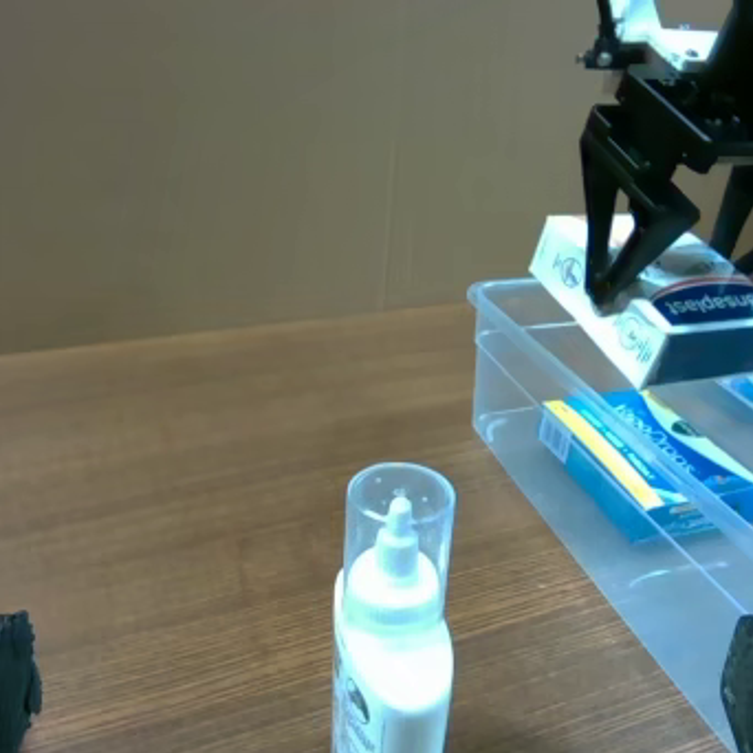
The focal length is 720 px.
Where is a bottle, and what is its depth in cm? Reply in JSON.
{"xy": [386, 694], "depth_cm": 18.3}
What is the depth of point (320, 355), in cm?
58.0
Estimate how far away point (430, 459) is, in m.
0.457
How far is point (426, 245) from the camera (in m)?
0.650
